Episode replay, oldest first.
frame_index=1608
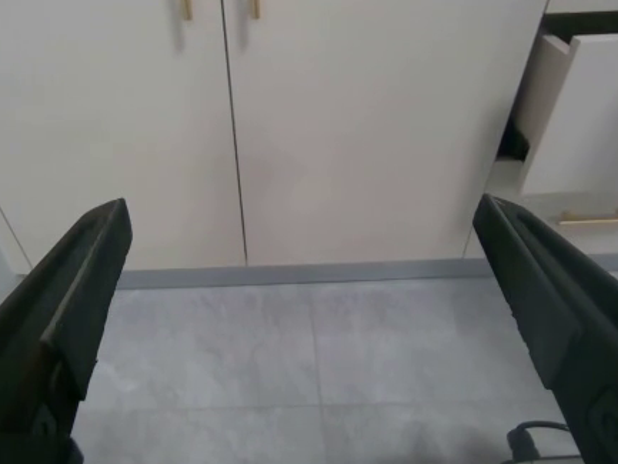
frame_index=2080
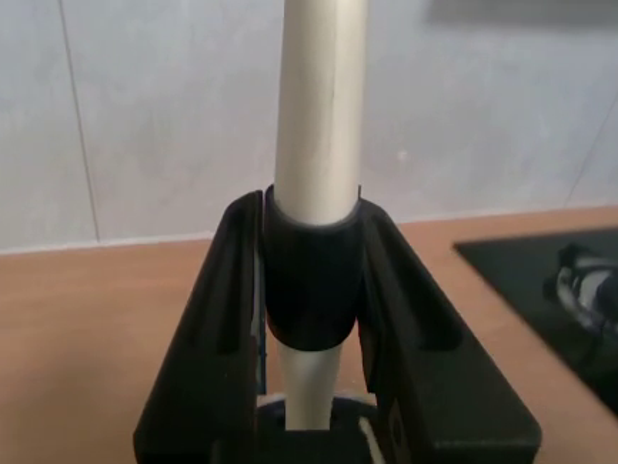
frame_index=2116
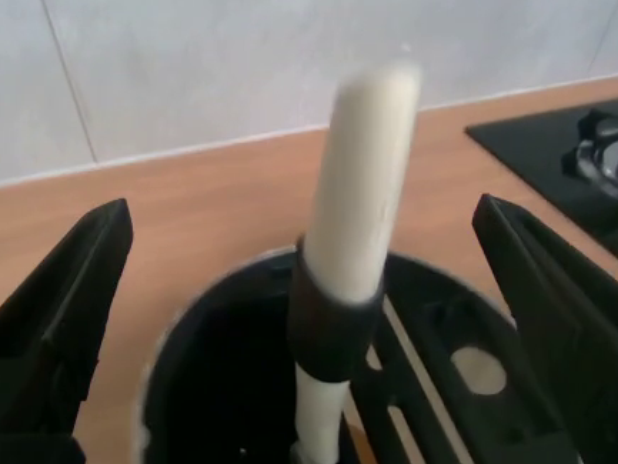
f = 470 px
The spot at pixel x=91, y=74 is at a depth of 54.0 centimetres.
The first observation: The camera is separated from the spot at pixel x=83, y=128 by 65.7 centimetres.
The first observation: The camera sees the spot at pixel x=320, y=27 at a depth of 60.3 centimetres.
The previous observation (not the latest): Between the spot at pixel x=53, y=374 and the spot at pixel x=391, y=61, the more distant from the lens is the spot at pixel x=391, y=61.
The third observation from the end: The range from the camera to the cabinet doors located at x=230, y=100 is 65.6 centimetres.
